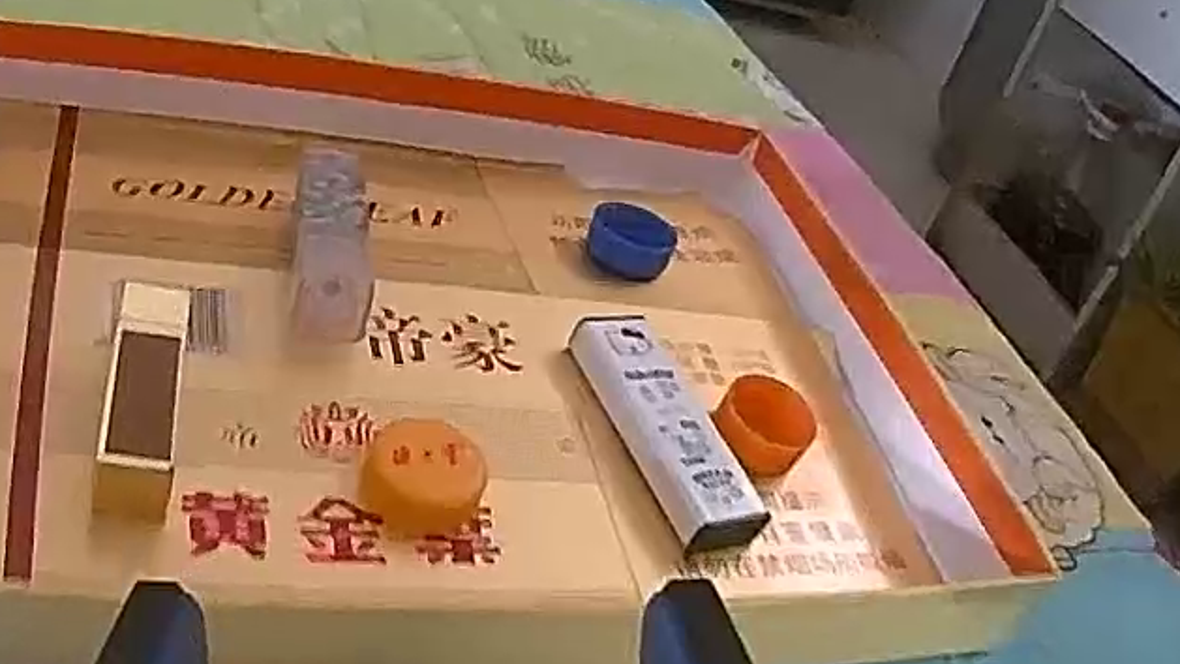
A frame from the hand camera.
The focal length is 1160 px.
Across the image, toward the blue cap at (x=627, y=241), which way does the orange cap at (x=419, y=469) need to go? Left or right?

right

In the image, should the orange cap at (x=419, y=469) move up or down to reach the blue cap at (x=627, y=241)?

up

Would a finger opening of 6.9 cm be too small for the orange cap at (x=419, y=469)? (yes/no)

no

